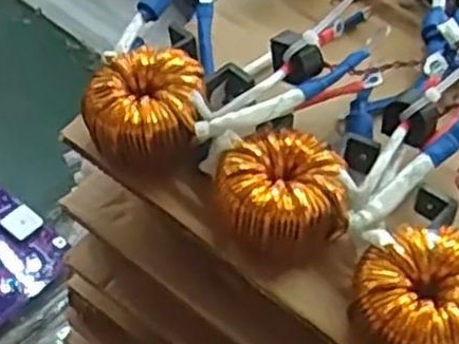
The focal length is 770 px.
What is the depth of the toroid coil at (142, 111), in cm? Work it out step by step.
Edge pixels: (143, 44), (142, 175)
Physical span ≈ 6.6 cm
Apparent span = √((143 - 142)² + (175 - 44)²) = 131 px
Depth = focal length × physical span / apparent span = 770 × 6.6 / 131 = 38.8 cm
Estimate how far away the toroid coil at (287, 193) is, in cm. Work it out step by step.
Edge pixels: (212, 192), (347, 193)
Physical span ≈ 6.3 cm
Apparent span = √((347 - 212)² + (193 - 192)²) = 135 px
Depth = focal length × physical span / apparent span = 770 × 6.3 / 135 = 35.9 cm
